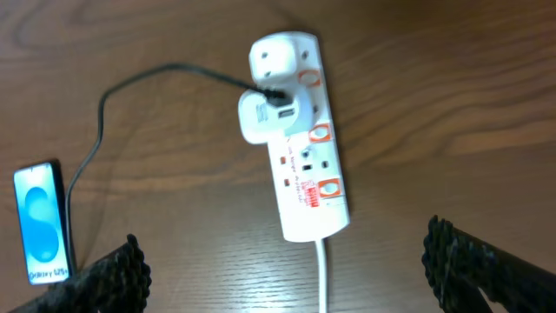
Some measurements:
How far ahead of the fingertips, along the approach axis, is the white adapter located at (292, 126)? Answer: 16.2 cm
Distance between end-effector fingertips and the phone located at (37, 179)? Answer: 42.6 cm
Say whether the arm needs to shift left or right to align with the white adapter located at (292, 126). Answer: Right
